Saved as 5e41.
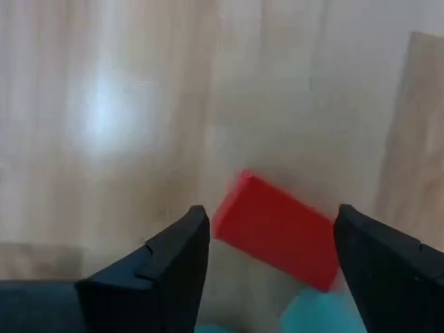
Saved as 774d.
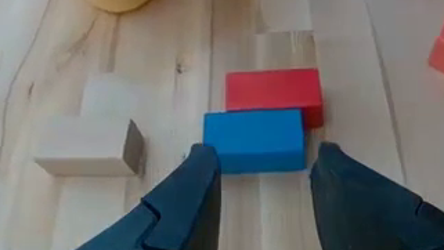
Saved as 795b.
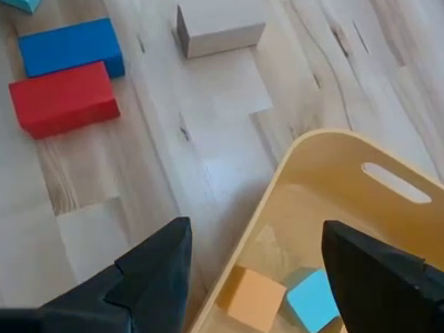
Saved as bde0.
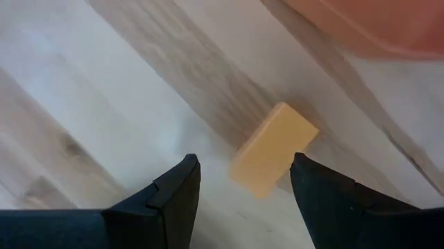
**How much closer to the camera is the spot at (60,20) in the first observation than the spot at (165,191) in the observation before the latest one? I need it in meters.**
0.140

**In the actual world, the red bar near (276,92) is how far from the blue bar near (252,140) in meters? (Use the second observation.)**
0.036

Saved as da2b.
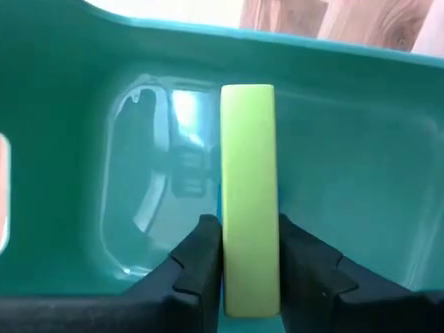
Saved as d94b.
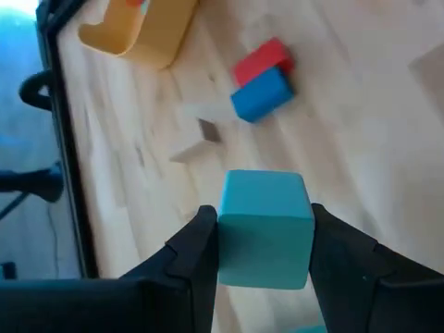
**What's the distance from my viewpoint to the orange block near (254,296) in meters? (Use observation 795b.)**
0.216

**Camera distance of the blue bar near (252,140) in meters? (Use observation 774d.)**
0.268

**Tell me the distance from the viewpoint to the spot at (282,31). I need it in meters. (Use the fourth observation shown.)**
0.160

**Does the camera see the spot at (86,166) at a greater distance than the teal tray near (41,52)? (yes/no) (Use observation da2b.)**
Yes.

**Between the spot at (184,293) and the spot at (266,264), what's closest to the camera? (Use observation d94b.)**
spot at (184,293)

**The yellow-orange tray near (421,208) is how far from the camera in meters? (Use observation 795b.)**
0.222

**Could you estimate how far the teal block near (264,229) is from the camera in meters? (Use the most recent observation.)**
0.089

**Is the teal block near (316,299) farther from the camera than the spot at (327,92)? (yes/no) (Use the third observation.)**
No.

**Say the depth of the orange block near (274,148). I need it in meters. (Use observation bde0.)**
0.149

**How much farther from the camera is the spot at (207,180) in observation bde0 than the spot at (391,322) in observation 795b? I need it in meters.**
0.110

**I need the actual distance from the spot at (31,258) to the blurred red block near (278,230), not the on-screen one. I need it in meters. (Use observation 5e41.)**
0.102

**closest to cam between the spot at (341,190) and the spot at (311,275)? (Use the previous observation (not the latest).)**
spot at (311,275)

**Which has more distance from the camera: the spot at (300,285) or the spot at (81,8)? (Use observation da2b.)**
spot at (81,8)

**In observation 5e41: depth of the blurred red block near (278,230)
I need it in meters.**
0.123

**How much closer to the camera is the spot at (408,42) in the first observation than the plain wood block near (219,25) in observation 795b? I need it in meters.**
0.127

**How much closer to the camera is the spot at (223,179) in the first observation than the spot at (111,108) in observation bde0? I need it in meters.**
0.044

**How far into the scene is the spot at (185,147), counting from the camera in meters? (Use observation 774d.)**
0.304

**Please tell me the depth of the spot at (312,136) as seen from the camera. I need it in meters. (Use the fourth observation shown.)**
0.148

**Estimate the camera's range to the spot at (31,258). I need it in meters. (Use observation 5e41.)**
0.127

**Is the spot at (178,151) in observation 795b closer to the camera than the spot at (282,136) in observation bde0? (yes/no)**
No.

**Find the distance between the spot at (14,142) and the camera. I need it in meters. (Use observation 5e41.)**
0.119

